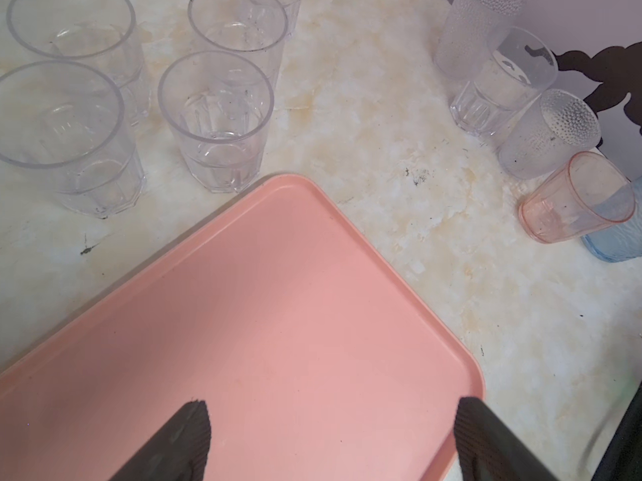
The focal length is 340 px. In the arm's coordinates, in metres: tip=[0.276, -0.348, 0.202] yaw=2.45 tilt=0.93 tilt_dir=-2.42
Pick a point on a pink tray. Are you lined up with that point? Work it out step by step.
Pink tray: at (272, 322)
Spot straight below the gripper: (279, 410)
Gap right in the image ≈ -0.009 m
Gap up in the image ≈ 0.063 m
Image right, in the arm's axes = (cos(yaw), sin(yaw)) = (cos(2.45), sin(2.45)) = (-0.770, 0.638)
Image up, in the arm's axes = (-sin(yaw), cos(yaw)) = (-0.638, -0.770)
Move = gap right · image right + gap up · image up = -0.009 · (-0.770, 0.638) + 0.063 · (-0.638, -0.770) = (-0.033, -0.054) m
Target = tip + move = (0.276, -0.348) + (-0.033, -0.054) = (0.243, -0.402) m
Length of the move = √((-0.033)² + (-0.054)²) = 0.063 m
Lined up (within 0.02 m)? 0.063 ≥ 0.02, so no
